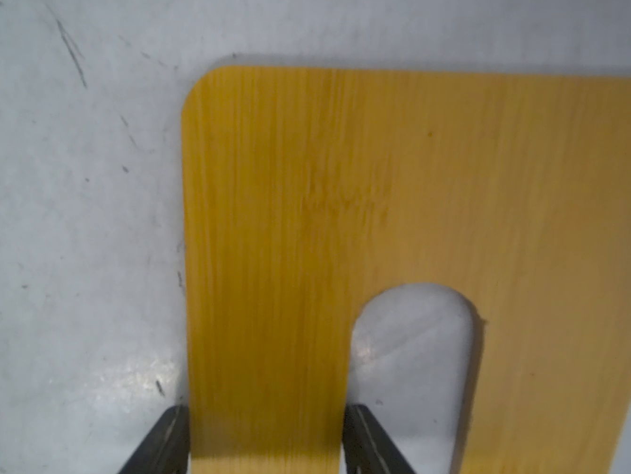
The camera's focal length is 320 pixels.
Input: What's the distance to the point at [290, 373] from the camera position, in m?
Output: I'd estimate 0.085 metres.
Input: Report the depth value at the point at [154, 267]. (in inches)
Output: Somewhere near 3.1 inches.
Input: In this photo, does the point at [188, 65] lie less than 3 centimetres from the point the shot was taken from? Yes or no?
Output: No.
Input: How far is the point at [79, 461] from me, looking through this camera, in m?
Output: Approximately 0.086 metres.
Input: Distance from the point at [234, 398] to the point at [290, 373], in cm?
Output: Approximately 1.7 centimetres.
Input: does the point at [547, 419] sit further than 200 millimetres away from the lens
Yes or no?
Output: No.
